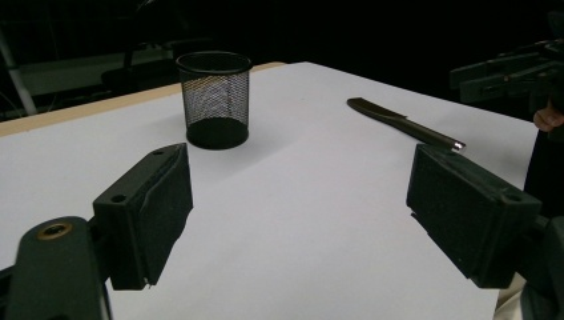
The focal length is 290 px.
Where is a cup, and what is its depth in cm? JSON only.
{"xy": [206, 95], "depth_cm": 32.4}
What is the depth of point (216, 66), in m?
0.378
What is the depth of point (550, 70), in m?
0.292
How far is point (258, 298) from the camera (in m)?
0.204
